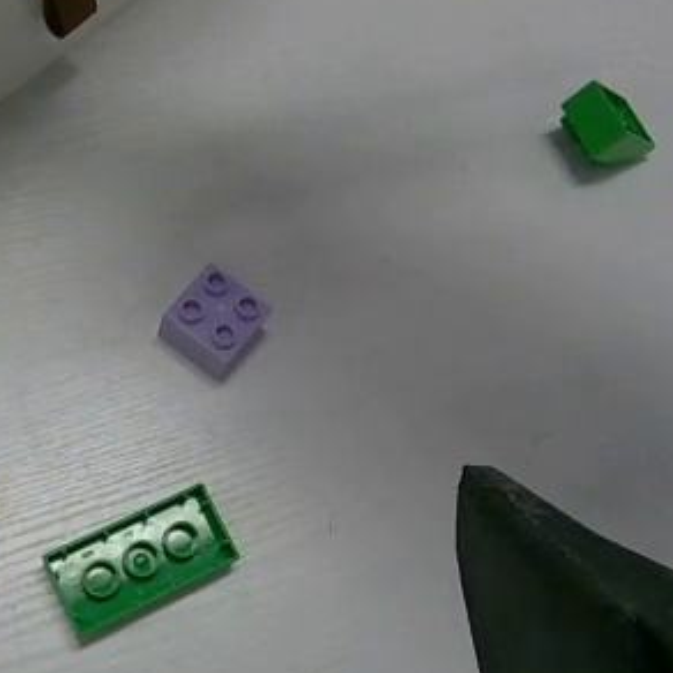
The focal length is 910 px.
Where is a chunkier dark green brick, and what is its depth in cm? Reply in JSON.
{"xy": [614, 137], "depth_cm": 41.8}
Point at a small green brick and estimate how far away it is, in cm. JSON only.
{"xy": [153, 556], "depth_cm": 32.8}
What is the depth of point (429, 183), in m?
0.422
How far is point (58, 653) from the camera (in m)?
0.315
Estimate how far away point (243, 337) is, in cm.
35.3
